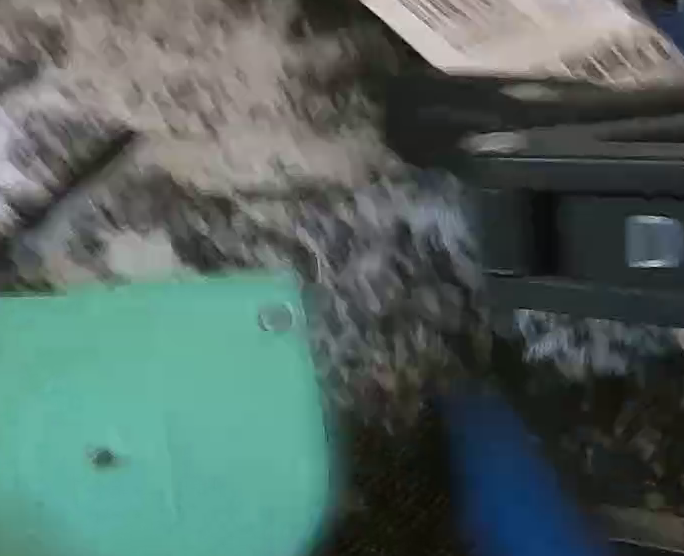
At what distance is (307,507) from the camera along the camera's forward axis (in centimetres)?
8.4

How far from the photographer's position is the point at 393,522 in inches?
4.01

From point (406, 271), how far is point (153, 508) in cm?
6.7

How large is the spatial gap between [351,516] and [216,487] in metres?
0.03

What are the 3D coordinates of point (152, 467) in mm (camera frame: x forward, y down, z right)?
(81, 26, -24)

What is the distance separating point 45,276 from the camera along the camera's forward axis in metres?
0.11

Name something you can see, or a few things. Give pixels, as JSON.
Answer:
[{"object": "worktop", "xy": [210, 99]}]

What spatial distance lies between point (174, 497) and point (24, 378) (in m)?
0.03

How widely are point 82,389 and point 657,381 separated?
114 millimetres

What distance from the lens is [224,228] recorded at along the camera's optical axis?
12.0cm

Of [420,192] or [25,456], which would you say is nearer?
[25,456]

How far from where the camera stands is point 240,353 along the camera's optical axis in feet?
0.30

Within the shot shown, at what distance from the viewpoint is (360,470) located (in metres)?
0.10

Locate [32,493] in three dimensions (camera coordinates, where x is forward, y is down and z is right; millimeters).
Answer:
(76, 31, -40)

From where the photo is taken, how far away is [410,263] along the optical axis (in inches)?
4.92

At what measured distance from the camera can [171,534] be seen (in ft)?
0.25
